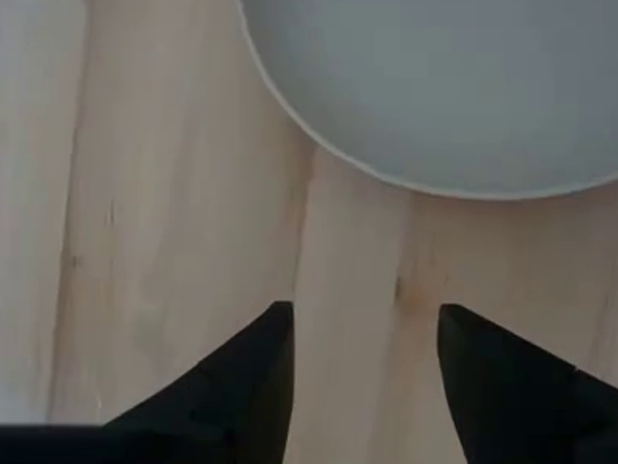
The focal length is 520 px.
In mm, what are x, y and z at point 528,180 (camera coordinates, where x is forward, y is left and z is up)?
(186, -81, 19)

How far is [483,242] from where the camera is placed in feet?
0.691

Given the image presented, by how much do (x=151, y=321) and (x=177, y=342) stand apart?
1.8cm

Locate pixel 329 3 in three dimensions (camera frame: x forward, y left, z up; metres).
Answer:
(0.232, -0.009, 0.102)

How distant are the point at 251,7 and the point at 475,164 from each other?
11.2cm

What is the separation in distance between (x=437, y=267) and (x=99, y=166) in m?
0.183

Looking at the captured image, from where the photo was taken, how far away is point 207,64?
25.4 centimetres

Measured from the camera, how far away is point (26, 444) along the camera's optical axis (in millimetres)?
34

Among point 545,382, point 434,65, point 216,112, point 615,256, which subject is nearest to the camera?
point 545,382

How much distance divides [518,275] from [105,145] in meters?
0.214

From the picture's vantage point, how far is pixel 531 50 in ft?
0.668

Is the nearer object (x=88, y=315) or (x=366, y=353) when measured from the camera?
(x=366, y=353)

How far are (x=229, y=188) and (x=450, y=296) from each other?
0.376 feet

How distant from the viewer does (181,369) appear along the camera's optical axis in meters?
0.261

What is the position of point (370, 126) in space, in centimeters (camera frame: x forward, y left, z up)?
(21.5, -2.6, 4.4)

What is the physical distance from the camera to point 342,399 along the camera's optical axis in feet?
0.762

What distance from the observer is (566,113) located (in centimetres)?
19.9

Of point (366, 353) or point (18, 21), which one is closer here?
point (366, 353)

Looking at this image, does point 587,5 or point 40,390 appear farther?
point 40,390

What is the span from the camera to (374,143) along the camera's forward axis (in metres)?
0.208

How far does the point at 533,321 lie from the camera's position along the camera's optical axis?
0.204 meters

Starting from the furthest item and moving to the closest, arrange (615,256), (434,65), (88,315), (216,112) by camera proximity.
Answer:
(88,315)
(216,112)
(434,65)
(615,256)

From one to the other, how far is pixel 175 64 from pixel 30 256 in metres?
0.136
